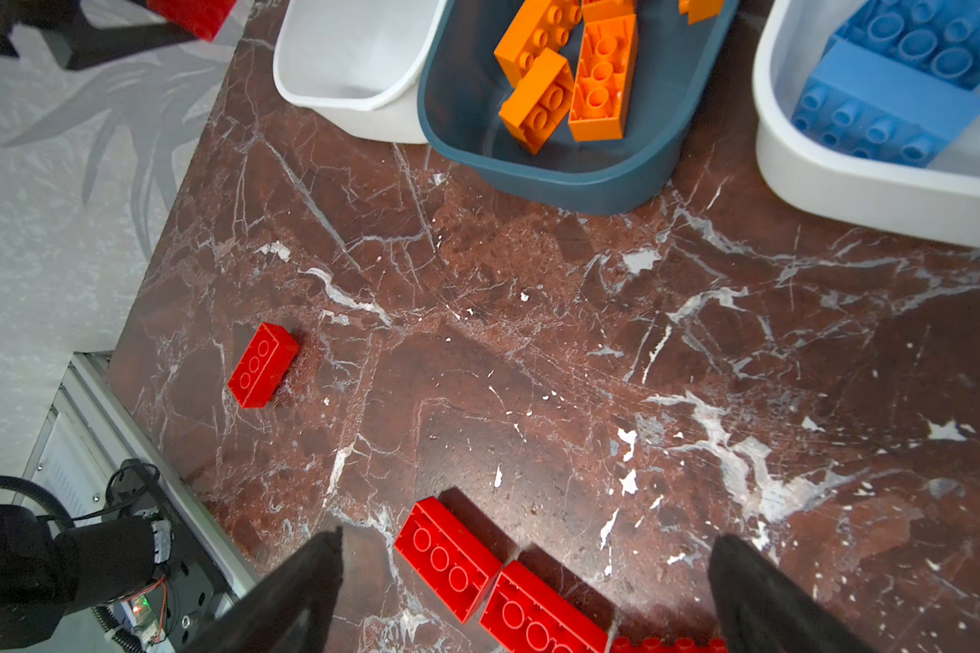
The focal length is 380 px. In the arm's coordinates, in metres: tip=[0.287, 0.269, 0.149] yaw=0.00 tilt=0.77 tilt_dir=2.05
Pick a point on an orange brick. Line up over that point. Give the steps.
Orange brick: pixel (535, 107)
Going straight down, the gripper lands at: (611, 473)
Gap right in the picture ~ -0.032 m
Gap up in the picture ~ 0.216 m
Picture right, in the arm's axes = (cos(yaw), sin(yaw)) = (cos(0.00), sin(0.00)) = (1.000, 0.000)
Picture up, in the arm's axes = (-sin(yaw), cos(yaw)) = (0.000, 1.000)
Move = gap right * picture right + gap up * picture up = -0.032 * (1.000, 0.000) + 0.216 * (0.000, 1.000) = (-0.032, 0.216) m
New position = tip + move = (0.287, 0.269) + (-0.032, 0.216) = (0.255, 0.485) m
Length of the move = sqrt((-0.032)**2 + 0.216**2) = 0.218 m
Lined up before moving (within 0.02 m)? 0.218 >= 0.02, so no
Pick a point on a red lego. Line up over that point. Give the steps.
Red lego: pixel (439, 547)
Going straight down, the gripper lands at: (611, 473)
Gap right in the picture ~ -0.103 m
Gap up in the picture ~ -0.043 m
Picture right, in the arm's axes = (cos(yaw), sin(yaw)) = (cos(0.00), sin(0.00)) = (1.000, 0.000)
Picture up, in the arm's axes = (-sin(yaw), cos(yaw)) = (0.000, 1.000)
Move = gap right * picture right + gap up * picture up = -0.103 * (1.000, 0.000) + (-0.043) * (0.000, 1.000) = (-0.103, -0.043) m
New position = tip + move = (0.287, 0.269) + (-0.103, -0.043) = (0.184, 0.226) m
Length of the move = sqrt((-0.103)**2 + (-0.043)**2) = 0.112 m
Lined up before moving (within 0.02 m)? 0.112 >= 0.02, so no
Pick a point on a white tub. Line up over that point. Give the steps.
White tub: pixel (350, 49)
Going straight down, the gripper lands at: (611, 473)
Gap right in the picture ~ -0.213 m
Gap up in the picture ~ 0.340 m
Picture right, in the arm's axes = (cos(yaw), sin(yaw)) = (cos(0.00), sin(0.00)) = (1.000, 0.000)
Picture up, in the arm's axes = (-sin(yaw), cos(yaw)) = (0.000, 1.000)
Move = gap right * picture right + gap up * picture up = -0.213 * (1.000, 0.000) + 0.340 * (0.000, 1.000) = (-0.213, 0.340) m
New position = tip + move = (0.287, 0.269) + (-0.213, 0.340) = (0.074, 0.609) m
Length of the move = sqrt((-0.213)**2 + 0.340**2) = 0.401 m
Lined up before moving (within 0.02 m)? 0.401 >= 0.02, so no
